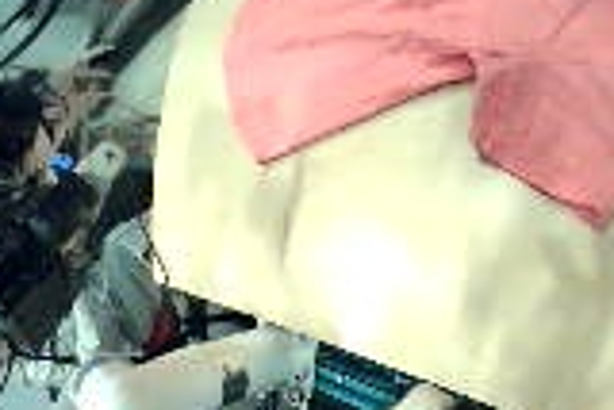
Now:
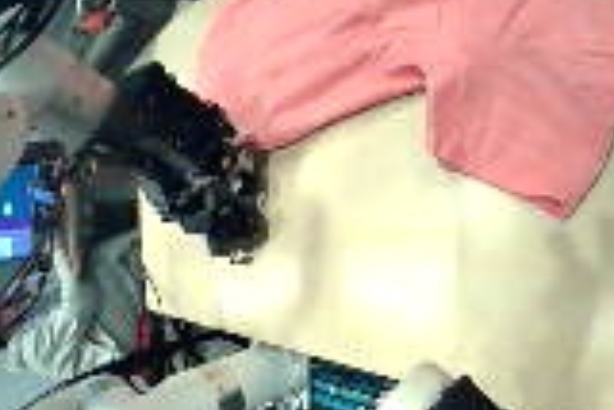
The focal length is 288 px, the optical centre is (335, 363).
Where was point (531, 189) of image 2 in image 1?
[568, 195]
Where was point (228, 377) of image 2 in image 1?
[232, 356]
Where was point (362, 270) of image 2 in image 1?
[386, 258]
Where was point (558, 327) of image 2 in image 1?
[578, 336]
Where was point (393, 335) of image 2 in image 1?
[411, 327]
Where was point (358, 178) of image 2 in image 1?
[391, 164]
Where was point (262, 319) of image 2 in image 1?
[277, 304]
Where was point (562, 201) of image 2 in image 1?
[597, 210]
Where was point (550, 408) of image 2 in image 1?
out of view
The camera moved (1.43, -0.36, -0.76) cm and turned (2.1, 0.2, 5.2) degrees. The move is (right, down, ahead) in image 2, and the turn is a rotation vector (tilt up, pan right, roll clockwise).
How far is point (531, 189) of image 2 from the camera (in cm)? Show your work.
In image 1: (568, 195)
Lens distortion: too large to triangulate
Estimated depth: about 19.9 cm
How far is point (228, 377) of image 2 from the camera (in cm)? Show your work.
In image 1: (232, 356)
Lens distortion: small
With the camera's turn undone = (232, 356) rotated by (-2.1, -0.2, -5.2) degrees = (231, 376)
Disparity in x = 231 - 228 = 3 px, too small to triangulate
Estimated depth: about 39.9 cm
